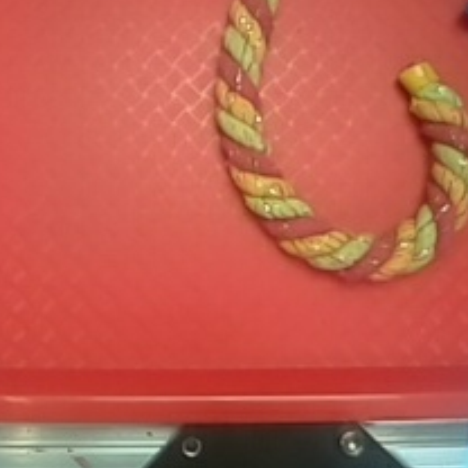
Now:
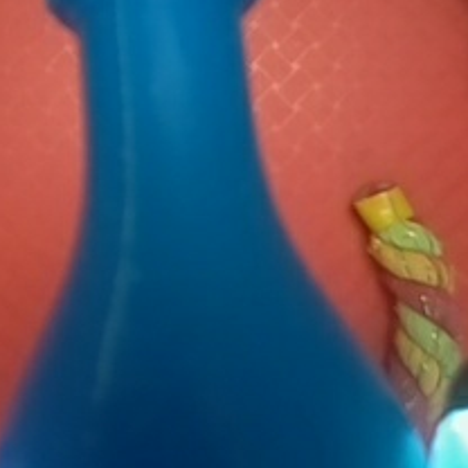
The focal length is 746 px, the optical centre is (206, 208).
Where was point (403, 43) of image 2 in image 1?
out of view
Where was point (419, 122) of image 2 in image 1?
[432, 23]
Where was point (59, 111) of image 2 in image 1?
[180, 13]
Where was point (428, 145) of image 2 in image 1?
[439, 38]
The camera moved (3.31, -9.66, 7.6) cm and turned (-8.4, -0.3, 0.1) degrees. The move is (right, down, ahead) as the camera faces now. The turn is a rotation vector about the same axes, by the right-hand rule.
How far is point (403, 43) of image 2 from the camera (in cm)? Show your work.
Match in image 1: out of view, so can't triangulate
Depth ≈ 21.5 cm
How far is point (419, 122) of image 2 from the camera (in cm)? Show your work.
Match in image 1: (432, 23)
Lens distortion: small
With the camera's turn undone = (432, 23) rotated by (8.4, 0.3, -0.1) degrees = (447, -99)
Disparity in y = -99 - 122 = -221 px
Pixels from centre = -99 - 208 = -307 px
Depth = (focal length · move down - pixels from centre · move ahead) / disparity = (746 · (-9.66) - (-307) · 7.6) / (-221) = (-7206.36 - (-2333.2)) / (-221) = -4873.16 / (-221) = 22.1 cm
